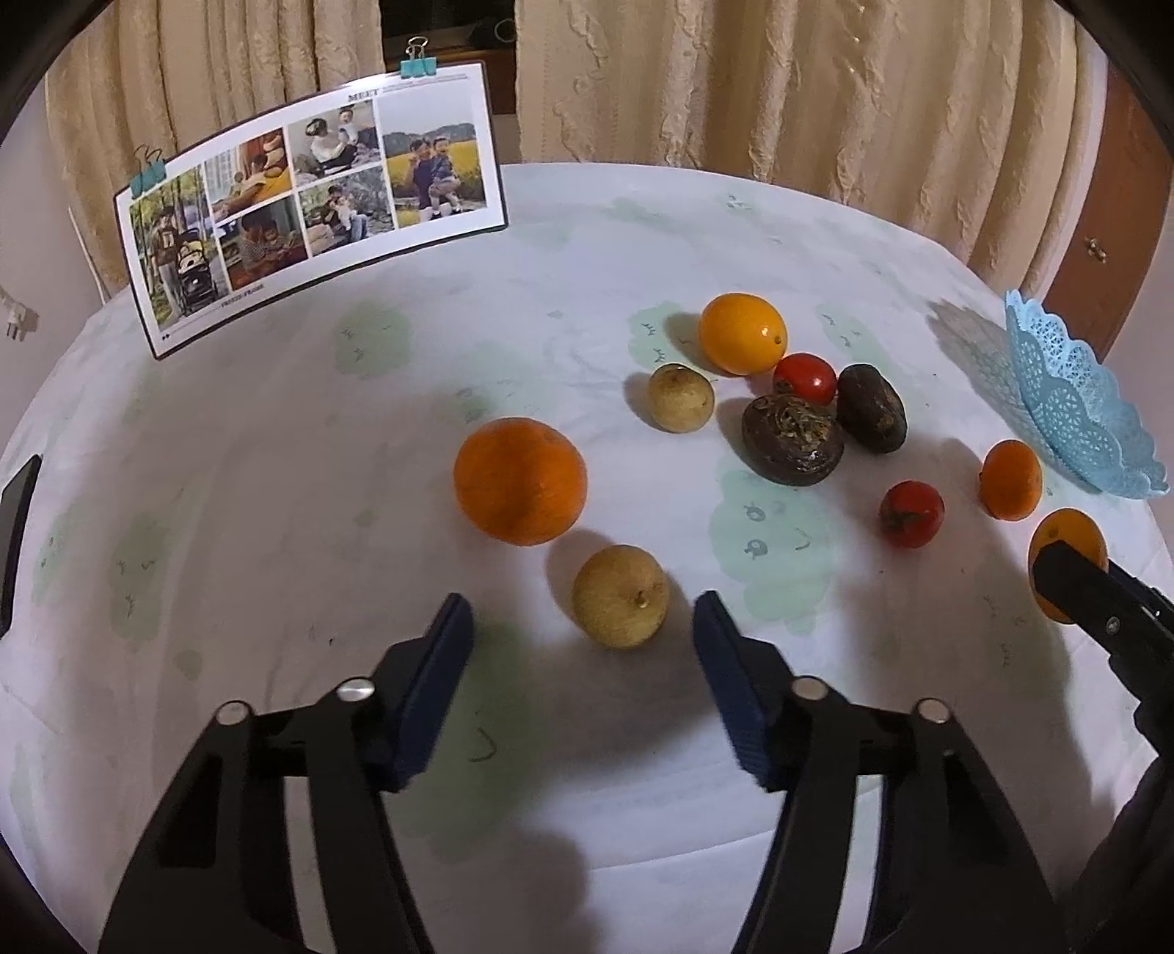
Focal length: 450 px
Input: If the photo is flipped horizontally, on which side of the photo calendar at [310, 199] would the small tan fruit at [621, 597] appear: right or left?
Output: left
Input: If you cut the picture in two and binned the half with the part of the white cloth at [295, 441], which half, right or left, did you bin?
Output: left
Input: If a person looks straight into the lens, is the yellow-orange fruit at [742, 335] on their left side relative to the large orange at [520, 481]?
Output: yes
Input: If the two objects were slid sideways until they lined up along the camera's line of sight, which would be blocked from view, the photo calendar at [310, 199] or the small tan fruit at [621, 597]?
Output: the photo calendar
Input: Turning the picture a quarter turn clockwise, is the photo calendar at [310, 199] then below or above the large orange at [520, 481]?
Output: above
